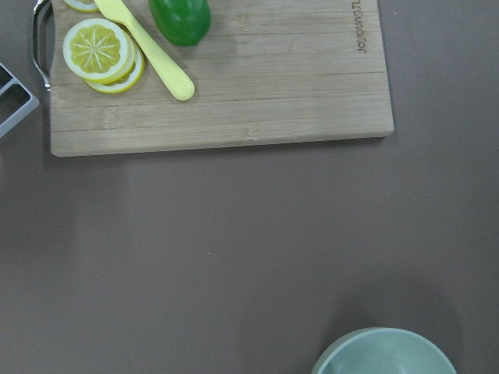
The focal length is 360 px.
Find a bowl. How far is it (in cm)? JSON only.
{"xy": [376, 350], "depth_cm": 34.8}
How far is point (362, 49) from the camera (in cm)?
37.8
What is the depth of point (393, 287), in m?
0.36
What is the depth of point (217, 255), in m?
0.35
